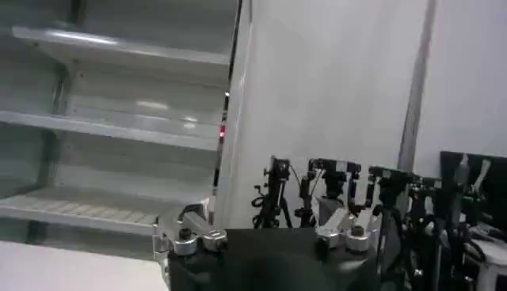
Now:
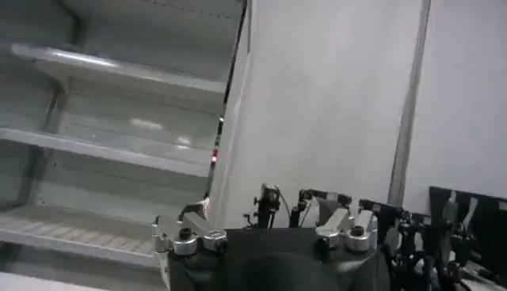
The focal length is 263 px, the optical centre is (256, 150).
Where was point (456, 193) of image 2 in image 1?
[468, 156]
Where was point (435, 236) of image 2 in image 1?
[445, 199]
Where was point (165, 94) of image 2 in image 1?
[168, 70]
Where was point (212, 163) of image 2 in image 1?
[221, 138]
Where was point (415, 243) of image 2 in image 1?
[425, 206]
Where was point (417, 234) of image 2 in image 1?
[428, 198]
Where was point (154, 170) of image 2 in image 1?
[164, 147]
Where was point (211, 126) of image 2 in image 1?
[217, 100]
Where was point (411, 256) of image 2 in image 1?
[421, 220]
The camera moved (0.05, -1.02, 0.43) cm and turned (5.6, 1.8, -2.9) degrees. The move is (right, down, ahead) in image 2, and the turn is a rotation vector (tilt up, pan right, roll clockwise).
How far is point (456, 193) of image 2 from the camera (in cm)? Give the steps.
Same point in image 1: (468, 156)
Lens distortion: small
With the camera's turn undone = (468, 156) rotated by (-5.6, -1.8, 2.9) degrees = (455, 192)
Parallax in x = 455 - 456 = -1 px, too small to triangulate
Depth by eye ≈ 143.7 cm
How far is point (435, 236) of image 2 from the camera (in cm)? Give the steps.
Same point in image 1: (445, 199)
Lens distortion: small
With the camera's turn undone = (445, 199) rotated by (-5.6, -1.8, 2.9) degrees = (434, 234)
Parallax in y = 234 - 236 = -2 px, too small to triangulate
Depth by eye ≈ 112.5 cm
